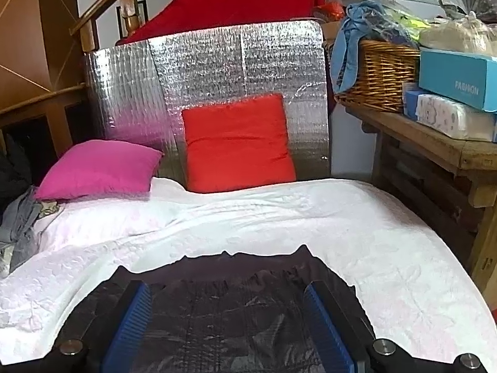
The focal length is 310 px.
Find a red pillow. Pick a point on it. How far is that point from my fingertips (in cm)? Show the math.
Where the fingertips would meet: pixel (226, 286), depth ≈ 12.9 cm
Red pillow: pixel (239, 144), depth ≈ 116.1 cm
Forward = object depth − fingertip depth = 116.1 − 12.9 = 103.2 cm
Right of the fingertips ≈ 5.8 cm
Down from the fingertips ≈ -24.7 cm
Distance = √(forward² + right² + down²) = √(103.2² + 5.8² + (-24.7)²) = 106.3 cm
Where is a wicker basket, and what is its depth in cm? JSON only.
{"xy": [381, 78], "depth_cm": 77.5}
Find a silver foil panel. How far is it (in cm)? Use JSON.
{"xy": [208, 78], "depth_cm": 120.5}
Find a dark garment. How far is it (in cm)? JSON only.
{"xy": [229, 332], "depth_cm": 42.6}
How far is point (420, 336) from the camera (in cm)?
41.5
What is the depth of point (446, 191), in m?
0.814
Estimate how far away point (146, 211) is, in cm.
92.4
